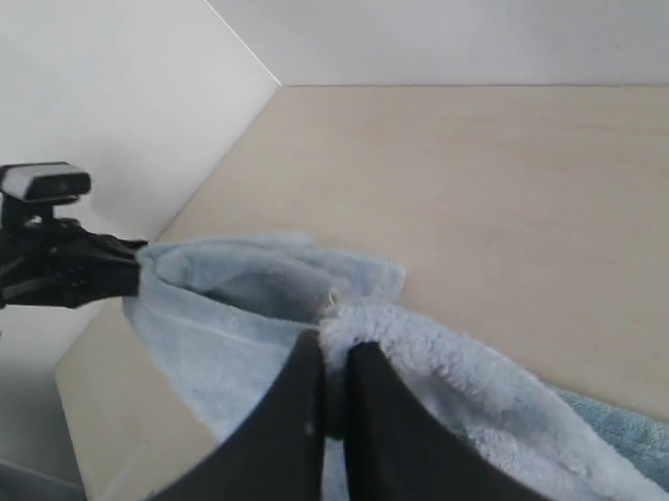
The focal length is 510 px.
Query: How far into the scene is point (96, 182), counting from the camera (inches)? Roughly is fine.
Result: 34 inches
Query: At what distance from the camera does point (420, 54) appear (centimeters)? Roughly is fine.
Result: 66 centimeters
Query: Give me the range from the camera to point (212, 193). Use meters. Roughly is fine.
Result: 0.95 meters
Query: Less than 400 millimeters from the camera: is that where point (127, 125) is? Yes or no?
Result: no
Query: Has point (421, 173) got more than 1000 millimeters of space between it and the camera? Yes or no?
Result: no
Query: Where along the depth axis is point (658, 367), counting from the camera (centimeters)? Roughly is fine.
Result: 34 centimeters
